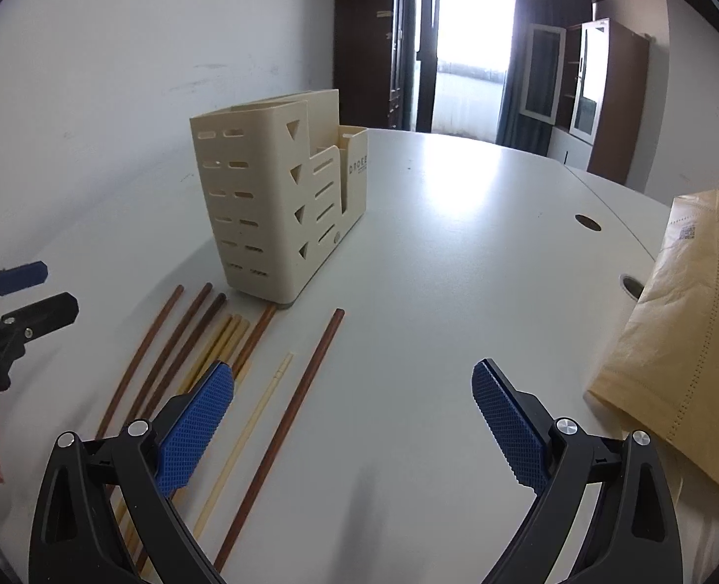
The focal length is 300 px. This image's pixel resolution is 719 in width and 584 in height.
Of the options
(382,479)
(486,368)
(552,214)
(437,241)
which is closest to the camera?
(486,368)

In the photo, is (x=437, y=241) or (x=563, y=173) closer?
(x=437, y=241)

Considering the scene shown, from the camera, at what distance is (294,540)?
4.86 inches

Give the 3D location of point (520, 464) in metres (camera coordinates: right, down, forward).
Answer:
(0.046, 0.050, 0.068)

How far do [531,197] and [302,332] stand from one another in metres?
0.474

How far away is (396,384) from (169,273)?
268mm

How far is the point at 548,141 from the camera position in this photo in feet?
6.947

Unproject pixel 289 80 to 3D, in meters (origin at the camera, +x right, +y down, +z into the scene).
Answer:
(-0.366, -1.096, 1.268)

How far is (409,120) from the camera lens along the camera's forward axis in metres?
2.609

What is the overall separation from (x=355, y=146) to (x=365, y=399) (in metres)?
0.245

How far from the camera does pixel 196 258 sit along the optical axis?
315 mm

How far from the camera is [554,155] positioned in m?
2.012

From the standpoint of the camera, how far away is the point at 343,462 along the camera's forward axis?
0.535ft

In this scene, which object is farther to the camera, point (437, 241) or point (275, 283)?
point (437, 241)

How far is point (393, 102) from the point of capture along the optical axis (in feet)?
6.433

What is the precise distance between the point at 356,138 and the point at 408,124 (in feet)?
9.257

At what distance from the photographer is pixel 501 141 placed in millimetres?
2431
